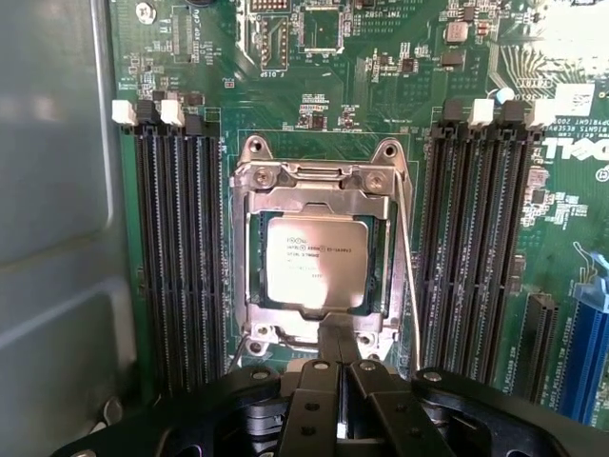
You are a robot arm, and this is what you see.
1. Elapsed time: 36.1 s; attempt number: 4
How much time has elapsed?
The elapsed time is 36.1 s.
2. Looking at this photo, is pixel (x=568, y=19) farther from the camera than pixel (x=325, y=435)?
Yep.
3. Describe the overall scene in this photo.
A computer circuit board is seen from above, with a processor held in a metal frame at its centre and banks of long dark slots on both sides. A black gripper reaches in from the bottom of the view, with its tip near the lower edge of the frame. A smooth grey metal panel fills the left side.
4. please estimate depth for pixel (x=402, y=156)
14.9 centimetres.
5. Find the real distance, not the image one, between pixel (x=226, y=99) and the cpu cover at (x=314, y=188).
5.3 centimetres.
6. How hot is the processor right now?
The photo can't show the processor's temperature, so I can't tell.
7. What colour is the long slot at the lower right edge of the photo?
Blue
